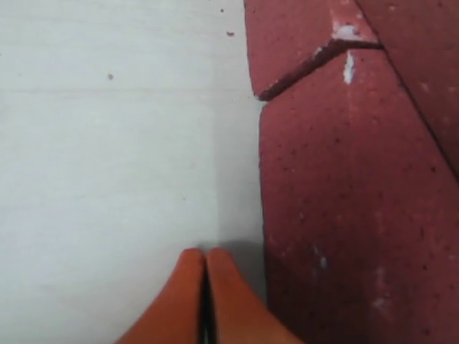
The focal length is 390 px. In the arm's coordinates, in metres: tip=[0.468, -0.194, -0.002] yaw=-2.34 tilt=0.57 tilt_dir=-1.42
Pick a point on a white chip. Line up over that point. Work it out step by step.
White chip: at (349, 67)
Spot straight below the gripper: (193, 274)
Gap right in the picture ≈ 0.025 m
Gap up in the picture ≈ 0.058 m
Picture right, in the arm's axes = (cos(yaw), sin(yaw)) = (cos(-2.34), sin(-2.34)) = (-0.696, -0.718)
Picture up, in the arm's axes = (-sin(yaw), cos(yaw)) = (0.718, -0.696)
Move = gap right × picture right + gap up × picture up = 0.025 × (-0.696, -0.718) + 0.058 × (0.718, -0.696) = (0.024, -0.058) m
New position = tip + move = (0.468, -0.194) + (0.024, -0.058) = (0.492, -0.252) m
Length of the move = √(0.024² + (-0.058)²) = 0.063 m
Lined up already (within 0.02 m)? 0.063 ≥ 0.02, so no
